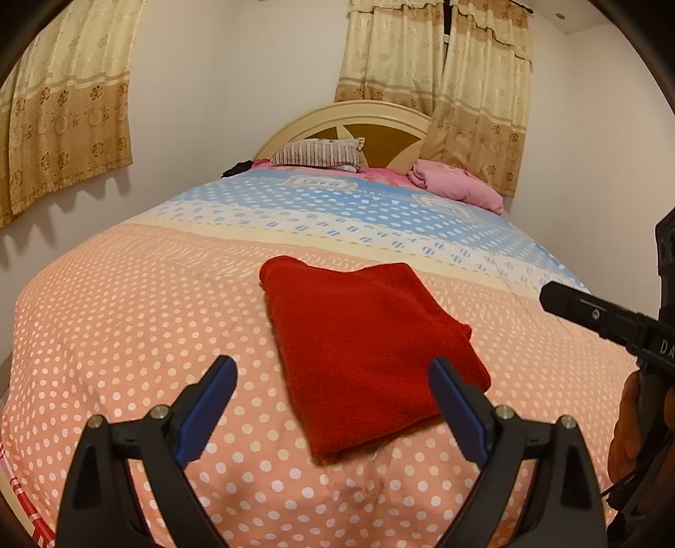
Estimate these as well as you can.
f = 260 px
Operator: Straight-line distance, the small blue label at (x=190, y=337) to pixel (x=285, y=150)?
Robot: I can't find the small blue label in this picture.
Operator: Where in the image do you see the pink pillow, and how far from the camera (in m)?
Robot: (x=457, y=183), 1.2 m
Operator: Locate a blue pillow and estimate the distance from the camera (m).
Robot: I'd need a view that shows the blue pillow, and this one doesn't.
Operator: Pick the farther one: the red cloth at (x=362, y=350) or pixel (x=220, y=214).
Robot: Of the red cloth at (x=362, y=350) and pixel (x=220, y=214), the more remote from the camera is pixel (x=220, y=214).
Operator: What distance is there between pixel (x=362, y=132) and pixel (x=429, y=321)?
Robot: A string stretched from pixel (x=362, y=132) to pixel (x=429, y=321) would measure 1.8 m.
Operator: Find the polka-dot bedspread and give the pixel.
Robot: (x=126, y=320)
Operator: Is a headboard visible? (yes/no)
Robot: Yes.
